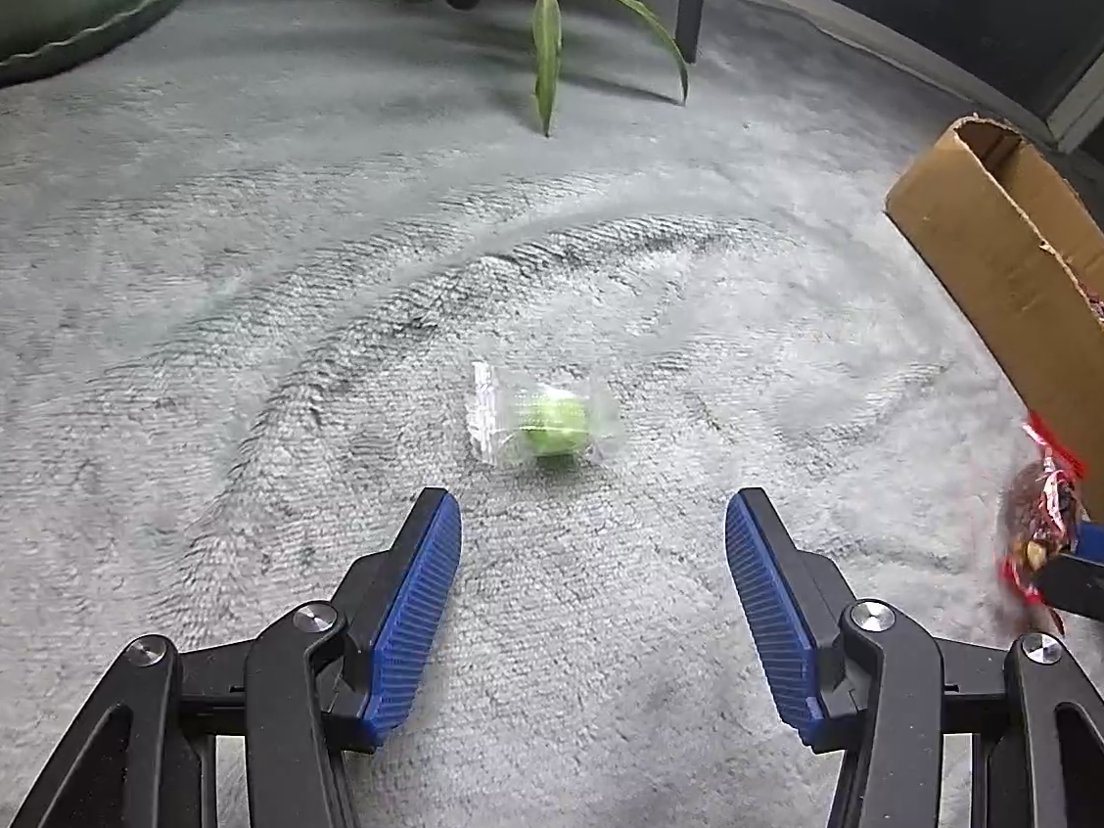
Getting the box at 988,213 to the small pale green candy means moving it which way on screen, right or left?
left
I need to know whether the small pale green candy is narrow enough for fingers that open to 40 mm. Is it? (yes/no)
yes
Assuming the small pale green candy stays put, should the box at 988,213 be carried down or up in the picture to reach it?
down
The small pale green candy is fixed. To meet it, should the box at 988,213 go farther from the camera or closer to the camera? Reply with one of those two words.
closer
